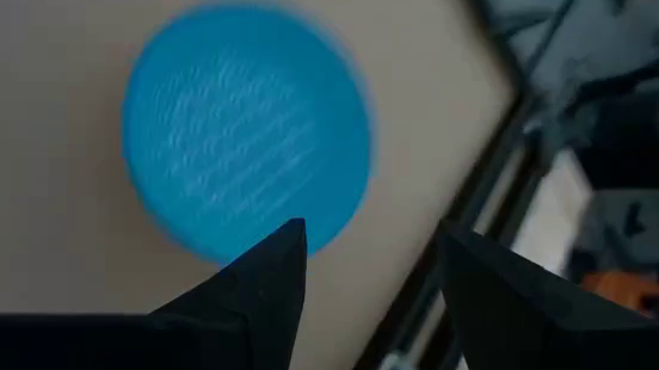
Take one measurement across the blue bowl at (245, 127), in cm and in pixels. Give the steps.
Actual size ≈ 11.5 cm
Edge pixels: (123, 147), (367, 115)
Size in pixels = √((367 - 123)² + (147 - 115)²) = 246 px
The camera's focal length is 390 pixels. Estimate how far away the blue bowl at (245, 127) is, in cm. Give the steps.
Depth = focal length × actual size / size in pixels = 390 × 11.5 / 246 = 18.2 cm
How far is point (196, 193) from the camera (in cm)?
15.6
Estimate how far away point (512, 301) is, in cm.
6.9
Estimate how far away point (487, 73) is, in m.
0.368
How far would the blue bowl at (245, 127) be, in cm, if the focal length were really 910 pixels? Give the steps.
Depth = focal length × actual size / size in pixels = 910 × 11.5 / 246 = 42.5 cm
